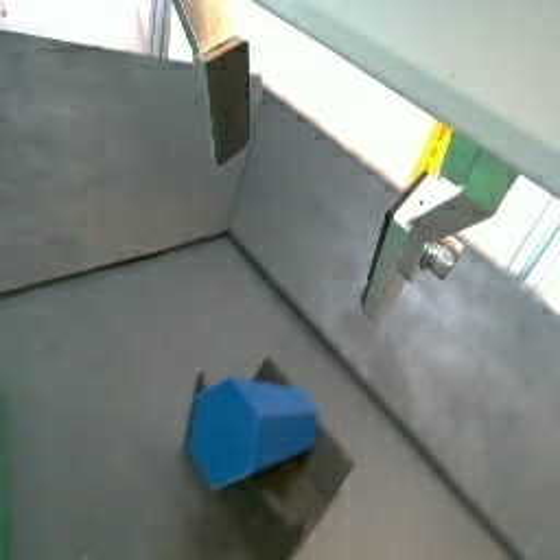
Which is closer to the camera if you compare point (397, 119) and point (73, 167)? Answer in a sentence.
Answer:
Pretty sure it's point (73, 167).
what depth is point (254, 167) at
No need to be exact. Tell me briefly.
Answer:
Around 0.59 metres.
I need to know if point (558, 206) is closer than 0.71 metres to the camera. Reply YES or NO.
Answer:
YES.
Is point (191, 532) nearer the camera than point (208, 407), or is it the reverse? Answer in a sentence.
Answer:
That's point (208, 407).
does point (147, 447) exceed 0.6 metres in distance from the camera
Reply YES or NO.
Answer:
NO.
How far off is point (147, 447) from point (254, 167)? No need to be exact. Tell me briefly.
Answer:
roughly 0.39 metres
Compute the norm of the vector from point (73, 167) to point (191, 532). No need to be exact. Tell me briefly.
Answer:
Estimated: 0.33 metres.
